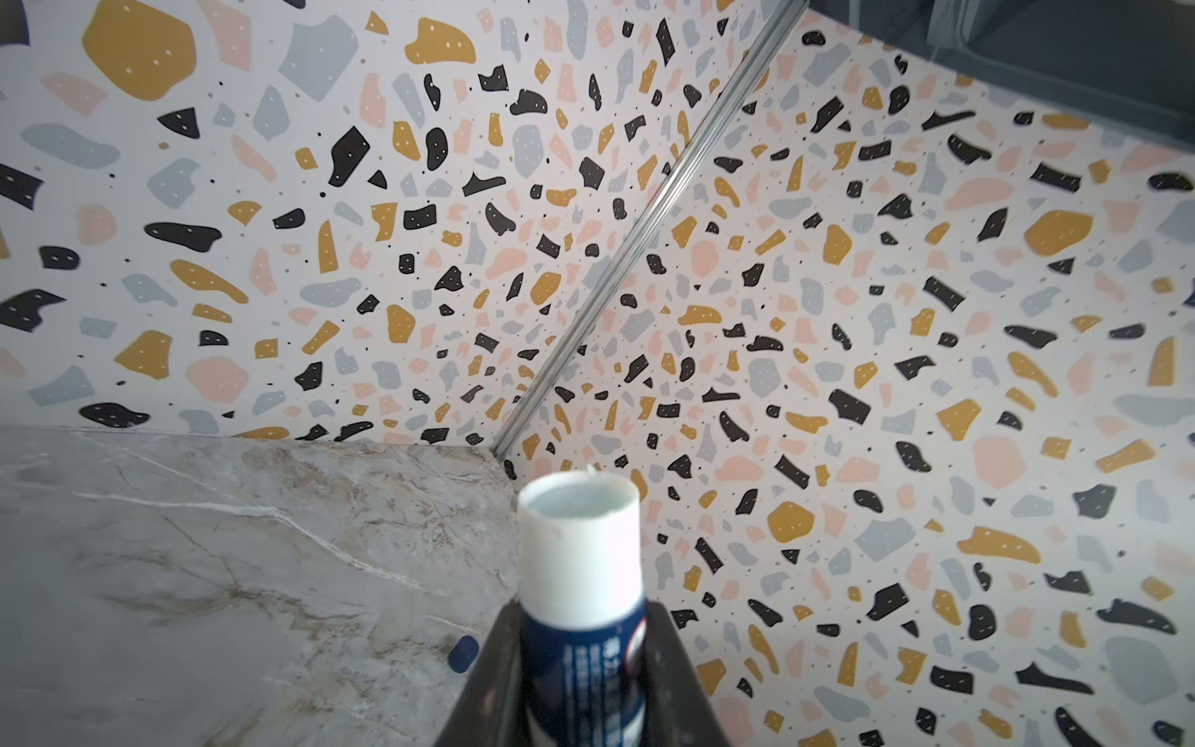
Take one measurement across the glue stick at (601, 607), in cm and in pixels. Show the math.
Physical size ≈ 2.2 cm
Edges: (522, 608), (645, 607)
Size in the image = √((645 - 522)² + (608 - 607)²) = 123 px
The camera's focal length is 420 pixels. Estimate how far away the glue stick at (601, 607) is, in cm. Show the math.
Distance from the camera = focal length × physical size / size in the image = 420 × 2.2 / 123 = 7.5 cm
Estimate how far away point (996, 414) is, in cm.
54.9
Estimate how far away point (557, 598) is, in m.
0.07
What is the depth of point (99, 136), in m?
0.33
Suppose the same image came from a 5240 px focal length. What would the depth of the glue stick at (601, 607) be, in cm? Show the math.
Distance from the camera = focal length × physical size / size in the image = 5240 × 2.2 / 123 = 93.7 cm
